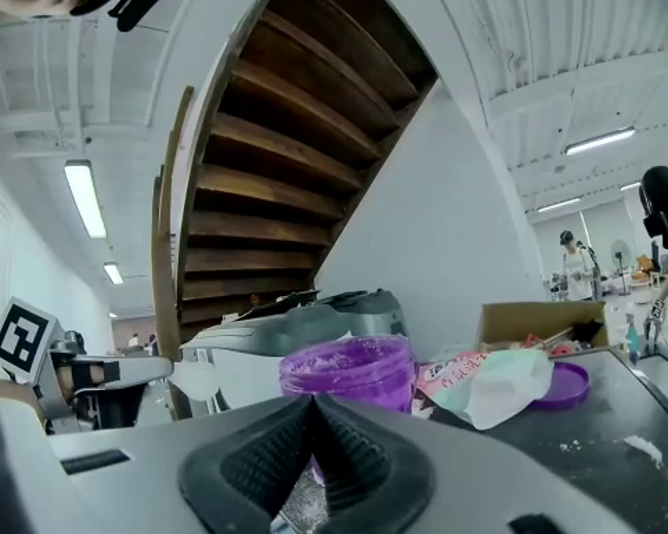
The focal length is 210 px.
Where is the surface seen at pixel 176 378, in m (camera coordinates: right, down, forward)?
(-0.178, 0.123, 0.178)

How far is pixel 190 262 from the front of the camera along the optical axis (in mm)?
1198

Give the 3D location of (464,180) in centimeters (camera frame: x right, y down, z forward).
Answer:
(87.2, -59.4, 126.5)

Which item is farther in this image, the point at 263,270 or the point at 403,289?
the point at 263,270

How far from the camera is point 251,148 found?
1.00 meters

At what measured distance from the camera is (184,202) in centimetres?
91.9

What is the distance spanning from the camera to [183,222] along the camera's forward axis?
38.33 inches

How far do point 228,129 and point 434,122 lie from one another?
138.2cm

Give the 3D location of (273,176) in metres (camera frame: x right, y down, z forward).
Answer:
(-0.387, -0.597, 1.289)

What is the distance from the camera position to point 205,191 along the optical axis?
3.242ft

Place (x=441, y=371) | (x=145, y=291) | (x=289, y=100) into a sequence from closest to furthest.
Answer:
(x=441, y=371) → (x=289, y=100) → (x=145, y=291)

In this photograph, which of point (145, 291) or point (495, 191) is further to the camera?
point (145, 291)

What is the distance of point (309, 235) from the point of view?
174.8 centimetres

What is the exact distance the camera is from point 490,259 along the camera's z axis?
46.70 inches

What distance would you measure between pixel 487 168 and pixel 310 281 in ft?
5.77

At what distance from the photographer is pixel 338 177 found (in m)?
1.48

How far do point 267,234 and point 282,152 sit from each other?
0.57m

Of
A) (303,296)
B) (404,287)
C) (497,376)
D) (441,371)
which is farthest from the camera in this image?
(404,287)

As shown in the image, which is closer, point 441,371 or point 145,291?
point 441,371

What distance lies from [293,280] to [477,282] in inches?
62.78

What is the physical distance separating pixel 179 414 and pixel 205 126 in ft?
5.76

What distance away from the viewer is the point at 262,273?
179.9cm

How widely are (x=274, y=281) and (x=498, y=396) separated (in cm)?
185.6
